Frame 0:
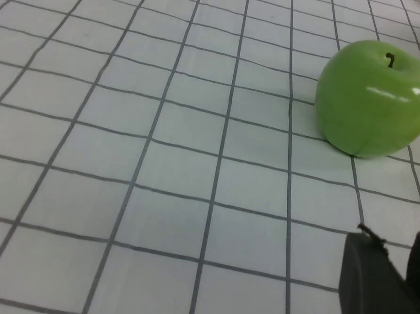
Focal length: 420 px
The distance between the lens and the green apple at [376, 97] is 26.7 cm.
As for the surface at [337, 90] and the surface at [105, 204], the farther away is the surface at [337, 90].
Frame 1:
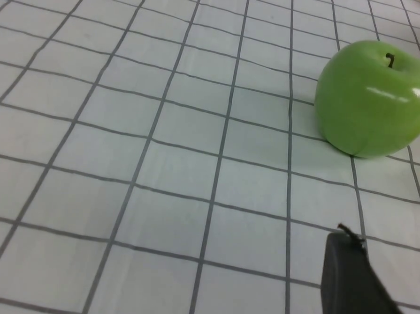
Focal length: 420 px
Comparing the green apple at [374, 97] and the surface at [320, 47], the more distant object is the surface at [320, 47].
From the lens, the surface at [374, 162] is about 31.5 cm away.
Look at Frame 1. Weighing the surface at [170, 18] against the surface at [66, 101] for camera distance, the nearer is the surface at [66, 101].
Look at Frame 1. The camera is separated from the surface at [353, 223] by 27.0 cm.
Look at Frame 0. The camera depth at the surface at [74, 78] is 30.8 cm.
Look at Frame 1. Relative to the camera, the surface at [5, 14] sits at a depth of 34.4 cm.
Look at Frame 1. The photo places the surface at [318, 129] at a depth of 32.9 cm.
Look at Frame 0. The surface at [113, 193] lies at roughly 24.7 cm from the camera.
